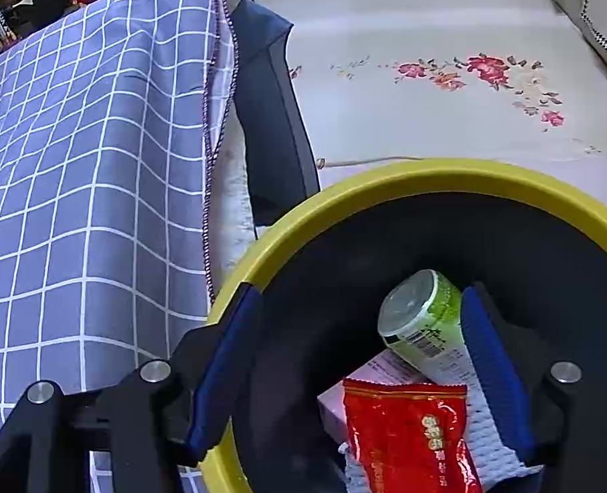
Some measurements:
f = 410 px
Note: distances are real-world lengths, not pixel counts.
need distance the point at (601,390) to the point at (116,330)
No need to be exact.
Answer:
About 7 inches.
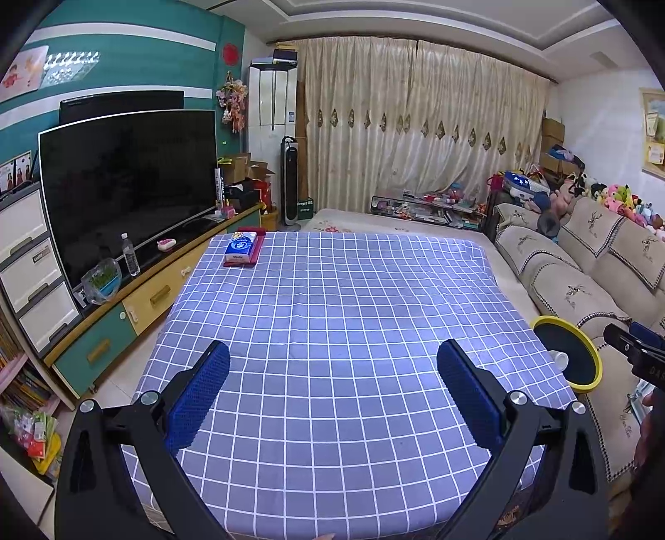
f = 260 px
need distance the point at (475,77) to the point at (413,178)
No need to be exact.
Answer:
About 59 inches.
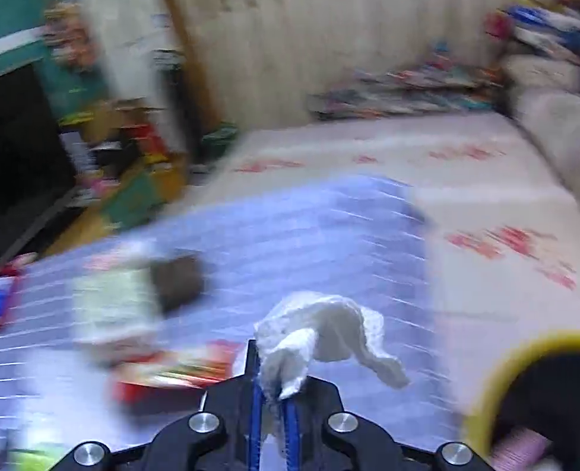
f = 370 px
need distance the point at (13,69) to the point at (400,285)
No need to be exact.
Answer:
About 80 inches.
